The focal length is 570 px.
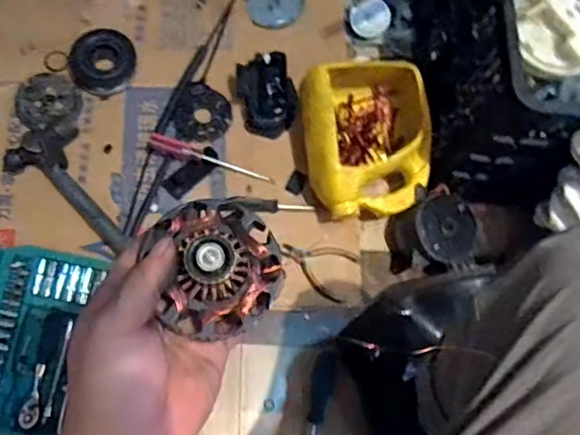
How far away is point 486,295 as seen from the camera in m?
0.464

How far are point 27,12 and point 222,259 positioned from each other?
87.1 centimetres

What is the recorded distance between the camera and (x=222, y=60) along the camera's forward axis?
3.109 ft

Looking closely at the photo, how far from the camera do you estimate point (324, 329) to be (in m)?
0.845

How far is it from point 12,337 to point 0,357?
0.101ft

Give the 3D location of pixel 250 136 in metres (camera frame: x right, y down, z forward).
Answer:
(-0.067, -0.129, 0.910)

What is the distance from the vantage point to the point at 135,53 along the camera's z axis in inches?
37.00

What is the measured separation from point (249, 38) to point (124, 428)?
2.660 ft

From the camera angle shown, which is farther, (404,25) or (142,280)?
(404,25)

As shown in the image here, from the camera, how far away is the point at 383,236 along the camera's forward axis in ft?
2.993

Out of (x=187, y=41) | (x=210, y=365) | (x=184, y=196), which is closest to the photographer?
(x=210, y=365)

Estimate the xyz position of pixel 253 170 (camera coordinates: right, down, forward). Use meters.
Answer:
(-0.060, -0.074, 0.893)

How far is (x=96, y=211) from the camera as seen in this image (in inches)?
32.39

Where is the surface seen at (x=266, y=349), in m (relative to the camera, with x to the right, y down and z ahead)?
(-0.036, 0.189, 0.802)

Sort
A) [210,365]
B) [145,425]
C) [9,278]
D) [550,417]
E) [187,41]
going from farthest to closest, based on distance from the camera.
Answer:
[187,41], [9,278], [550,417], [210,365], [145,425]

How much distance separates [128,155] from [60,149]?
10.6 cm

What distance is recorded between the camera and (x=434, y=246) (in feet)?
2.768

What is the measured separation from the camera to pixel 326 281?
855 mm

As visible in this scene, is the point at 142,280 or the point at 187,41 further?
the point at 187,41

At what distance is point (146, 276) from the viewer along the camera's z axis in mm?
282

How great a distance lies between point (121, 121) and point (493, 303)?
0.655 metres
